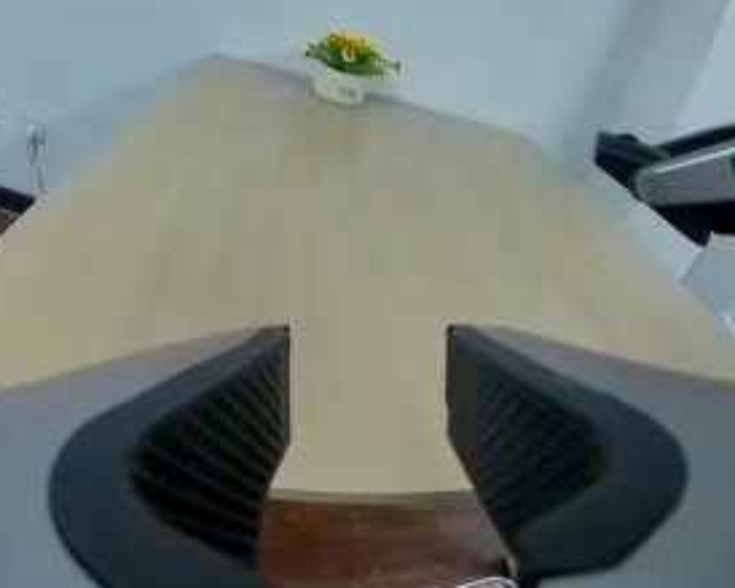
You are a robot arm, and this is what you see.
The spot at (570, 143) has a depth from the camera of 120 cm.
Relative to the camera, the spot at (602, 106) sits at a depth of 111 cm.
As the crow flies, the spot at (602, 106) to the spot at (425, 495) is 130 cm.
Along the camera's viewing axis, the spot at (425, 495) is 31 cm out.
Seen from the camera, the spot at (406, 60) lies at a depth of 98 cm.
